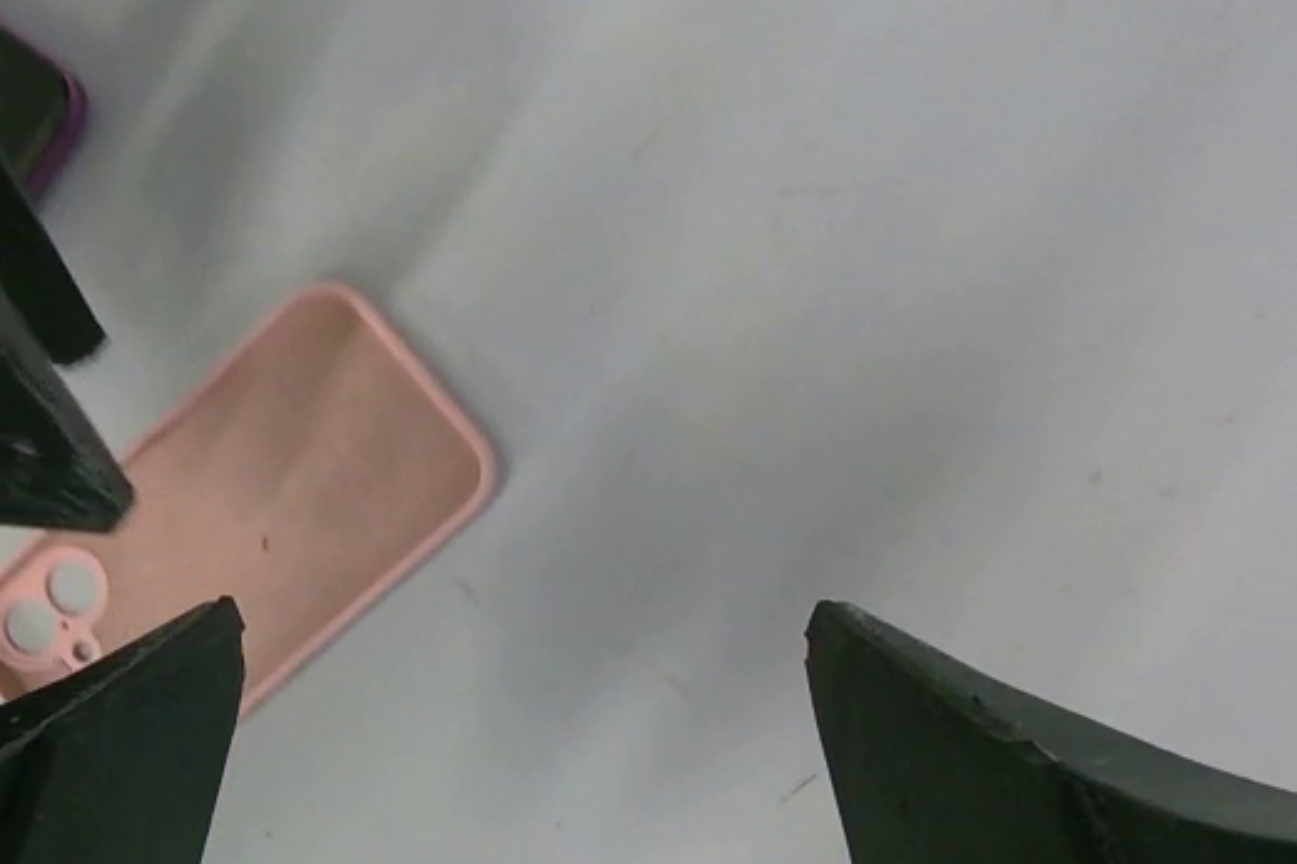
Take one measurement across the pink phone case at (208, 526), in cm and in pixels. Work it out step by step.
True span ≈ 7.6 cm
Endpoints: (138, 448), (317, 649)
Apparent span = sqrt((317 - 138)^2 + (649 - 448)^2) = 269 px
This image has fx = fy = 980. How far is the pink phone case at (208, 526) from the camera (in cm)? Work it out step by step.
Depth = focal length * true span / apparent span = 980 * 7.6 / 269 = 27.7 cm
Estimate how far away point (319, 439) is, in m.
0.268
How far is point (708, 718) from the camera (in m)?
0.260
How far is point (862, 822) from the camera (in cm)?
12.3
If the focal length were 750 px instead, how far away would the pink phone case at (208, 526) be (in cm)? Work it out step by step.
Depth = focal length * true span / apparent span = 750 * 7.6 / 269 = 21.2 cm
